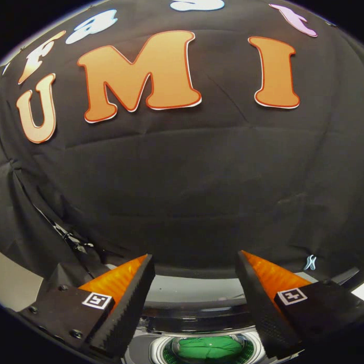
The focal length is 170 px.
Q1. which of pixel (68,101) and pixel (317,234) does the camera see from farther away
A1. Pixel (317,234).

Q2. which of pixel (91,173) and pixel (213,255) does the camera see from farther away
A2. Pixel (213,255).

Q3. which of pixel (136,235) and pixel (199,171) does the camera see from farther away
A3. Pixel (136,235).

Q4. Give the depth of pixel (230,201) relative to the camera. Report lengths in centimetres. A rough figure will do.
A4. 65 cm.

